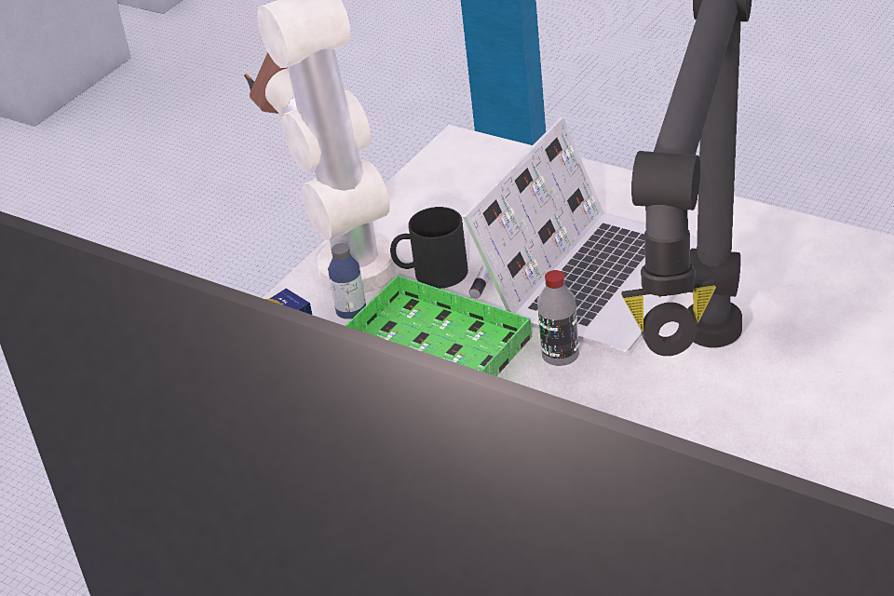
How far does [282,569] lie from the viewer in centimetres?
218.3

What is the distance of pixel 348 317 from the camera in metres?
2.673

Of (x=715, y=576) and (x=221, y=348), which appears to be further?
(x=221, y=348)

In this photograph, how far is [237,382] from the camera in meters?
1.972

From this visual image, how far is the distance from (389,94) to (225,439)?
2.773m

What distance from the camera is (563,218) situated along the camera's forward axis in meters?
2.731

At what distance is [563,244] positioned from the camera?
8.950 feet

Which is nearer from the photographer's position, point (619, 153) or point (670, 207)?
point (670, 207)

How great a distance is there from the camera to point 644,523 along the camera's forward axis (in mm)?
1698

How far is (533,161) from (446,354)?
0.366 metres

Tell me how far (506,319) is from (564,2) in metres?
2.666

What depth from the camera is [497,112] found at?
4.048m

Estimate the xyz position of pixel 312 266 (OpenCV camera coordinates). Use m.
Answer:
(-0.237, -0.055, 2.804)

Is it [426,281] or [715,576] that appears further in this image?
[426,281]

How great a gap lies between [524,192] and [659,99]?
199.1cm

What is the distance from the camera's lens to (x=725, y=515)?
5.311ft

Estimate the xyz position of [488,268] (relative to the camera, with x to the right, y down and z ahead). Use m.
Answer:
(0.067, -0.048, 2.584)
